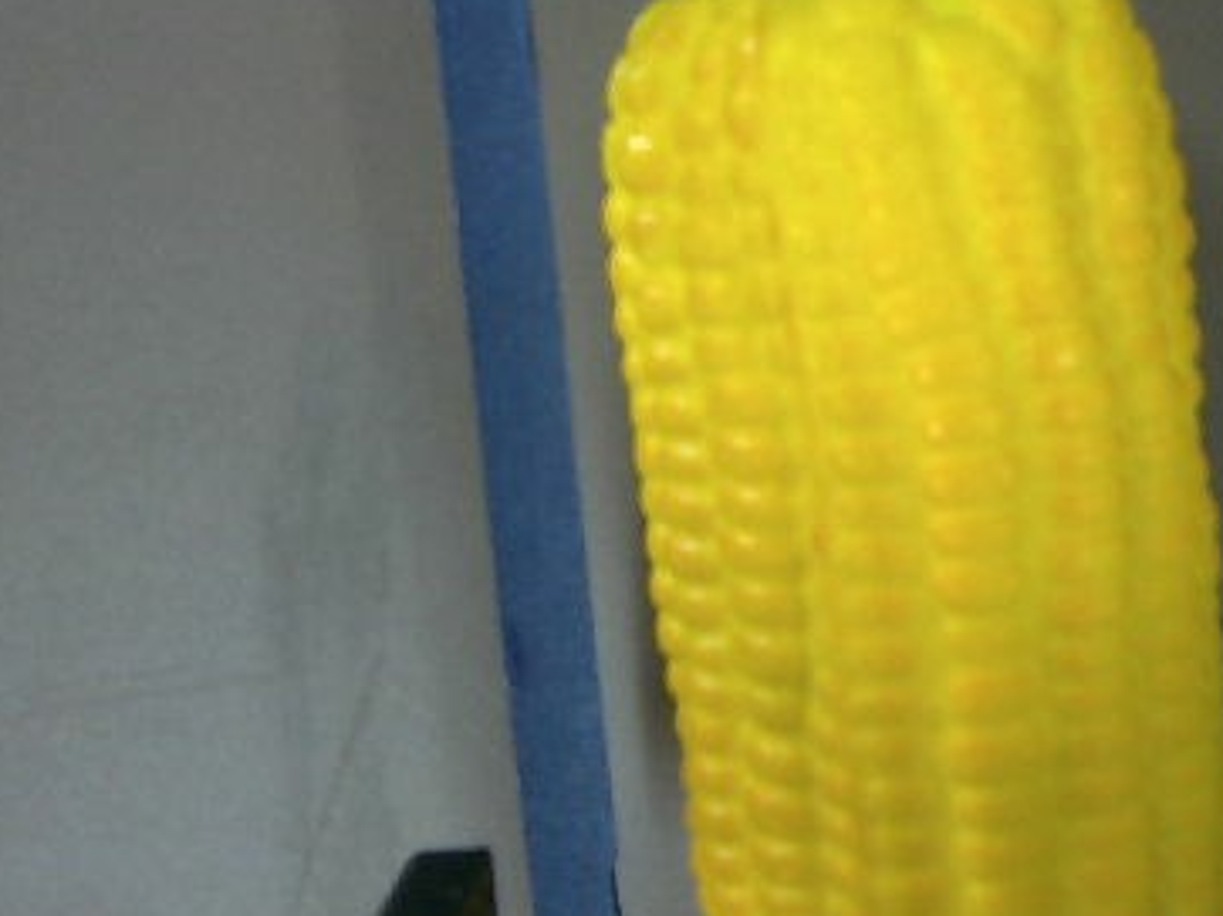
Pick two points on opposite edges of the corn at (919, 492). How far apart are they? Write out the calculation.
Physical size ≈ 4.6 cm
Opposite edges: (647, 516), (1203, 469)
Size in pixels = √((1203 - 647)² + (516 - 469)²) = 558 px
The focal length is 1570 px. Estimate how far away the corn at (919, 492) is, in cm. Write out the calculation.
Depth = focal length × physical size / size in pixels = 1570 × 4.6 / 558 = 12.9 cm
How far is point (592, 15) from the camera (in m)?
0.162
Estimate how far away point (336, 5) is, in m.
0.163
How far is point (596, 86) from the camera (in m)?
0.163
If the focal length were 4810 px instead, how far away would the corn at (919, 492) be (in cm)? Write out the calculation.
Depth = focal length × physical size / size in pixels = 4810 × 4.6 / 558 = 39.7 cm
